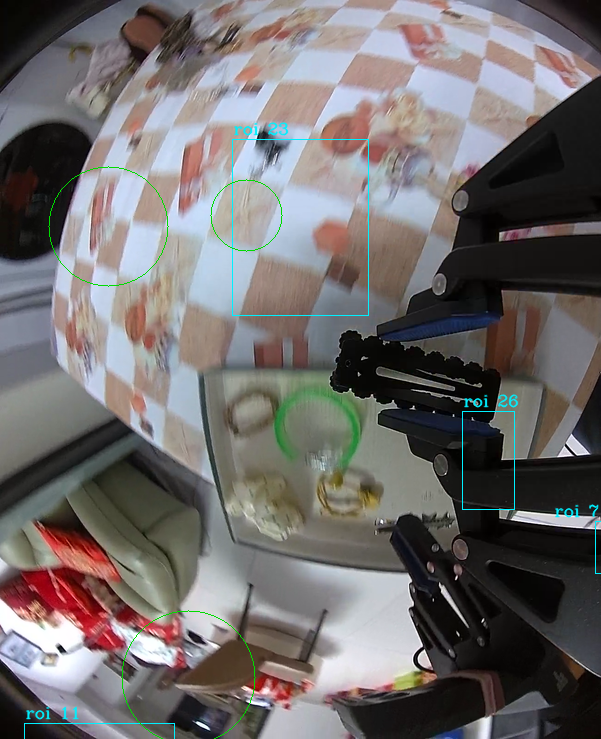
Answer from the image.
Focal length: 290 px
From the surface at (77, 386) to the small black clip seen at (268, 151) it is 924 millimeters.
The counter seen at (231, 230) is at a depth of 232 millimeters.
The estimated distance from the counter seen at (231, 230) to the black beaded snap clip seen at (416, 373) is 213 millimeters.
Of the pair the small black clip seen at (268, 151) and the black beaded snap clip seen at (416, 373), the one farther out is the small black clip.
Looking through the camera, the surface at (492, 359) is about 207 millimeters away.
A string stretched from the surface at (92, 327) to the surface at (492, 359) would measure 481 millimeters.
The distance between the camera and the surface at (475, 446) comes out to 68 millimeters.
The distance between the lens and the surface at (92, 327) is 310 millimeters.
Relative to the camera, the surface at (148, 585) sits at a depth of 735 millimeters.
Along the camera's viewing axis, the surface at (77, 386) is 698 millimeters out.
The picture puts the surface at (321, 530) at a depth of 290 millimeters.
